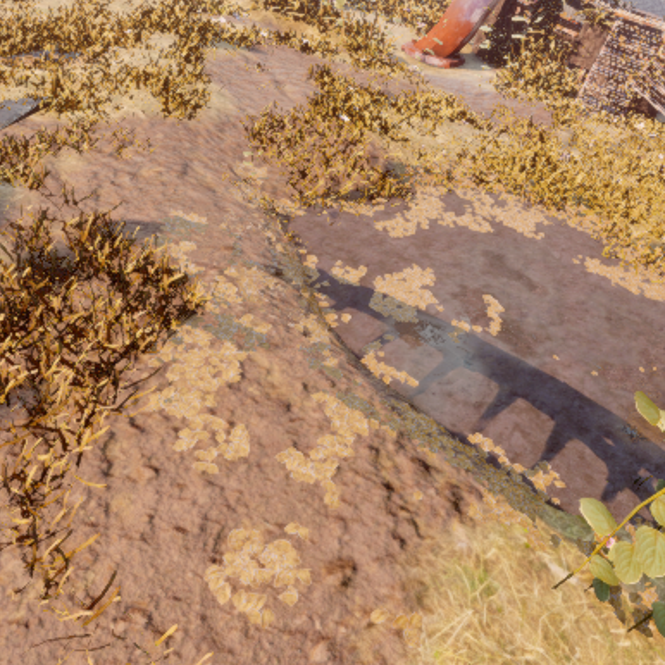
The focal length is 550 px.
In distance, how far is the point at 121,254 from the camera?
7679 mm

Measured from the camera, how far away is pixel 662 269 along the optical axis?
37.9 ft

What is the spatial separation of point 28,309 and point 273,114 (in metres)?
8.46

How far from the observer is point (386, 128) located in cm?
1312

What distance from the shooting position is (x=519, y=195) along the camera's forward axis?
13.1 meters

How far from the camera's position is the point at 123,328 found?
6814mm

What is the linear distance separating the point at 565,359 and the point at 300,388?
4587 millimetres

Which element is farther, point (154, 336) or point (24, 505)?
point (154, 336)

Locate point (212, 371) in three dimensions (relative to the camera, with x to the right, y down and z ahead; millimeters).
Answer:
(-1323, 411, 6500)

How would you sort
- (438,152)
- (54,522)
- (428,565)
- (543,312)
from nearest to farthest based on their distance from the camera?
(54,522)
(428,565)
(543,312)
(438,152)

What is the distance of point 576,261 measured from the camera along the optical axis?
1115cm

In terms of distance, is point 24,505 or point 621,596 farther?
point 621,596

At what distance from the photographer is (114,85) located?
11.7 metres

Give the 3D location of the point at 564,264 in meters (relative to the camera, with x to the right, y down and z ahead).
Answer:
(4.85, -1.44, 10.96)

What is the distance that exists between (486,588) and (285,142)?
9.98 meters

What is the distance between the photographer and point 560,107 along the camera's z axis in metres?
17.6

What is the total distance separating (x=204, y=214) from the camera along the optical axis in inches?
355

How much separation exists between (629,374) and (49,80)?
12565 mm

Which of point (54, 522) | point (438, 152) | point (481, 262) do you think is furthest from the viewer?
point (438, 152)

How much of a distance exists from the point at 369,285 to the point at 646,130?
48.8ft

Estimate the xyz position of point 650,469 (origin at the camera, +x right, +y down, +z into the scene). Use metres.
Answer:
(4.27, 1.82, 7.11)

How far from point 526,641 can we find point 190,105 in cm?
1071

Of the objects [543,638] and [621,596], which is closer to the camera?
[543,638]
